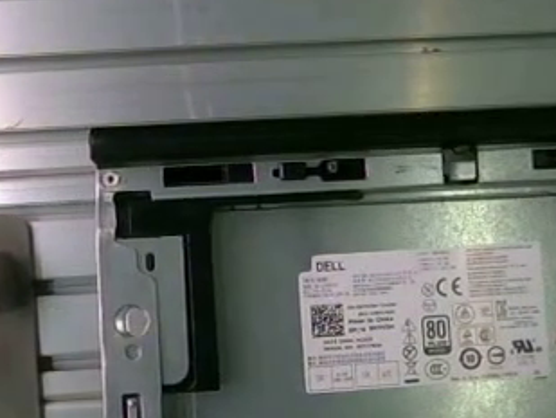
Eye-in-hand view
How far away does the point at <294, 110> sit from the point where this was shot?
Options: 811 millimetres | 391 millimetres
391 millimetres
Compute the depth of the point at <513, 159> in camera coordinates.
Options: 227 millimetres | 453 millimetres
227 millimetres
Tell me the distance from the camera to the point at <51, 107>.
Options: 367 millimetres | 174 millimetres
367 millimetres
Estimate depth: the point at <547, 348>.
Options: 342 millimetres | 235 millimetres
235 millimetres
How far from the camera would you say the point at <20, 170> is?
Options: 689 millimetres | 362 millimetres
362 millimetres
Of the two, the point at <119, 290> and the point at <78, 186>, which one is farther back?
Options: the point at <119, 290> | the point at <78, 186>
the point at <78, 186>
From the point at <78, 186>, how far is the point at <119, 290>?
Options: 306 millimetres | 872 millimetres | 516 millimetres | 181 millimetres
181 millimetres
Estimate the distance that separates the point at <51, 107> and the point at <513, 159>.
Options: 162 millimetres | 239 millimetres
239 millimetres
